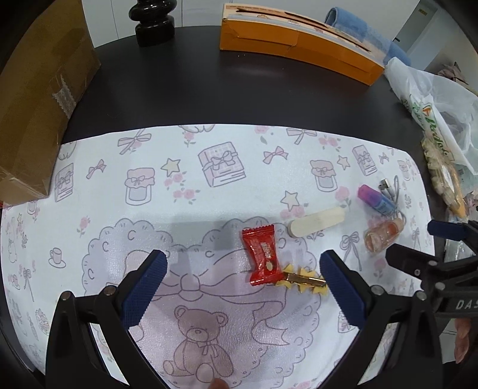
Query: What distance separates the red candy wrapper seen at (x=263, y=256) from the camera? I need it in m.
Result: 0.136 metres
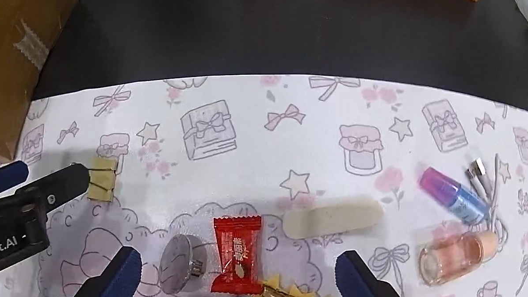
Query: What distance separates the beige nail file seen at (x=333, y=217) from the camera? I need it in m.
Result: 0.155 metres
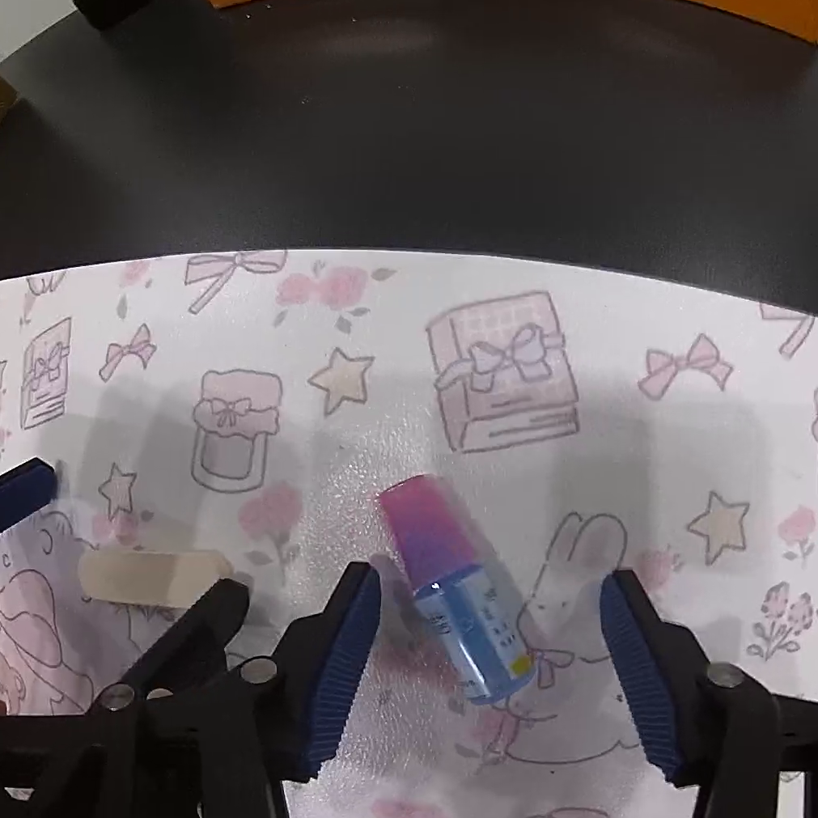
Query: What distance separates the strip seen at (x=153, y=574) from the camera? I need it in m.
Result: 0.123 metres
